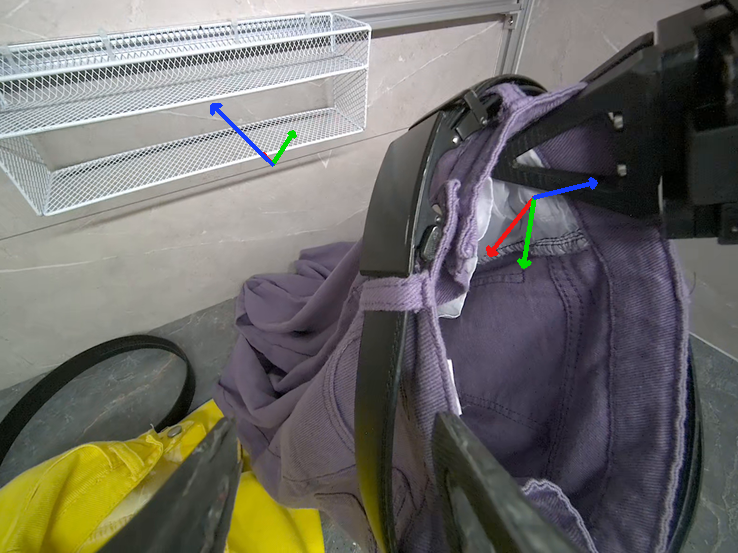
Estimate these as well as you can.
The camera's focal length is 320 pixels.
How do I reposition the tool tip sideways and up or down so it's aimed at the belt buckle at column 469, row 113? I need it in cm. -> 5.4 centimetres right, 7.9 centimetres up
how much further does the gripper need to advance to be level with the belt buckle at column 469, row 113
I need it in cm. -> 7.7 centimetres
